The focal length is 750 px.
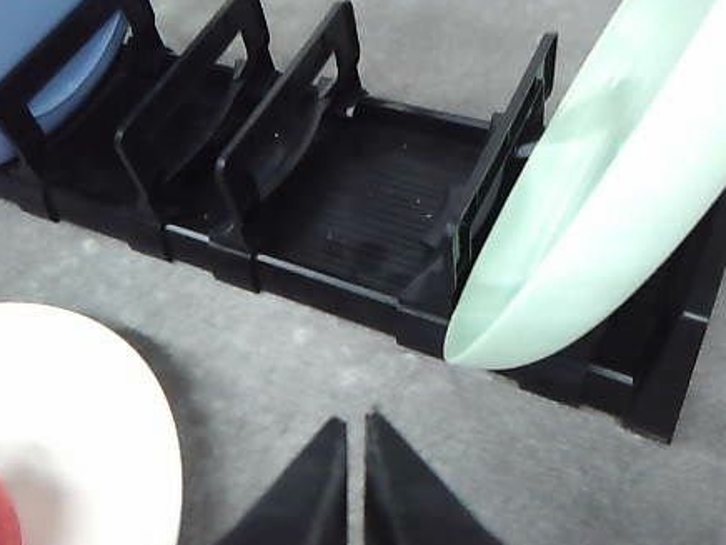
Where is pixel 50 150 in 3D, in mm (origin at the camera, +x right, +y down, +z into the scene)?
(-156, -61, 375)

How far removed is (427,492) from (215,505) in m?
0.211

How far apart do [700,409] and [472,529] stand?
8.63 inches

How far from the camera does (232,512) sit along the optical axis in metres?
0.286

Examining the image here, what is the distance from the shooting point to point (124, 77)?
1.368ft

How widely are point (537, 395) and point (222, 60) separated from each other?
0.860 ft

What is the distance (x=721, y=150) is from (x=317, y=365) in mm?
195

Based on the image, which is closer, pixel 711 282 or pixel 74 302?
pixel 711 282

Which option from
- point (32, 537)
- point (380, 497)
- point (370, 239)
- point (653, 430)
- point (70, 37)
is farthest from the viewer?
point (70, 37)

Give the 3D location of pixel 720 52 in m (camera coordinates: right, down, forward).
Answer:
(0.067, -0.042, 0.143)

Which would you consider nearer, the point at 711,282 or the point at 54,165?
the point at 711,282

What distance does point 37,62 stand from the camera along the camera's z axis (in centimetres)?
35.0

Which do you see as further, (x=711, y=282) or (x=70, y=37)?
(x=70, y=37)

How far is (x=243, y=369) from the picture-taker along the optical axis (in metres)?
0.320

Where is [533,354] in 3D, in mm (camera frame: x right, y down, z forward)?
(46, 22, 206)

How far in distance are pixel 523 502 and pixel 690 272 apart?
10.0 centimetres

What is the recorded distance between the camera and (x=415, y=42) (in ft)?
1.399

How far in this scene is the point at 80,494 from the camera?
298 millimetres

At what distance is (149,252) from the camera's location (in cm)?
36.4

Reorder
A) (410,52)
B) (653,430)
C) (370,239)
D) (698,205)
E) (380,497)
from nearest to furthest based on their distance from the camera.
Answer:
(380,497) < (698,205) < (653,430) < (370,239) < (410,52)

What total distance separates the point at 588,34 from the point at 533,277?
0.914 ft

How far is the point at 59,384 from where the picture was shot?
0.320 metres

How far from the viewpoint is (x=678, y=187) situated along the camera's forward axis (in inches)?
6.21
